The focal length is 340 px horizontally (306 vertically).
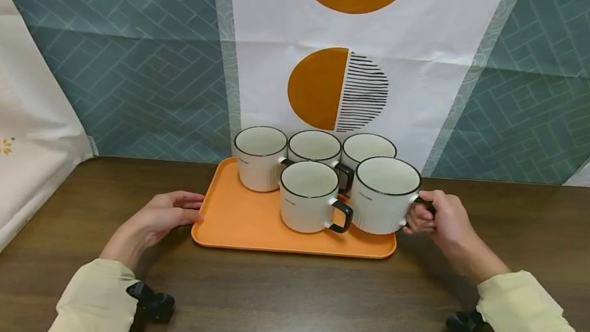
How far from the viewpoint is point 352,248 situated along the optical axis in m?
0.491

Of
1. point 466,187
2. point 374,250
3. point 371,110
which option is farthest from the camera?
point 466,187

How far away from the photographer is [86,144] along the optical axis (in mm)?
620

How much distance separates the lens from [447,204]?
0.398 m

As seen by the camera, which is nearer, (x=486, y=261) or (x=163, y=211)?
(x=486, y=261)

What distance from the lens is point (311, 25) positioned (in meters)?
0.481

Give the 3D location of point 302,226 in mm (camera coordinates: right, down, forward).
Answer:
(12, 102, 516)

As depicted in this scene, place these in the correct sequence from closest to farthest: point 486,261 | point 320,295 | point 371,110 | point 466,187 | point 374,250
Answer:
point 486,261 < point 320,295 < point 374,250 < point 371,110 < point 466,187

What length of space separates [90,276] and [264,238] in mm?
226

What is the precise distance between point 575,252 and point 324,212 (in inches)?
15.34

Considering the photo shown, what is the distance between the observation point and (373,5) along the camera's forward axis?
45.6 cm

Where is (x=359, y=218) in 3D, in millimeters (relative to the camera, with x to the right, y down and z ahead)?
(92, 83, 480)

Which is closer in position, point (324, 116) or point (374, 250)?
point (374, 250)

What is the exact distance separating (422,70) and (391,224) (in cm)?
24.9

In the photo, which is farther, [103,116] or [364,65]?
[103,116]

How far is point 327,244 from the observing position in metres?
0.499

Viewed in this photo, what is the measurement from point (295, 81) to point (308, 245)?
0.274 m

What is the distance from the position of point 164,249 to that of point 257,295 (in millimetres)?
160

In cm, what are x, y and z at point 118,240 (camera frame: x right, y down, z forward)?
(-20.5, 9.7, 40.5)

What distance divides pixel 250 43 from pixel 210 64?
2.74 inches

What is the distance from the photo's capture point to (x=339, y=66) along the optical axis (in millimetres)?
510

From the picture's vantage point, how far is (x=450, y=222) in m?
0.390

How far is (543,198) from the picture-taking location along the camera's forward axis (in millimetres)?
596
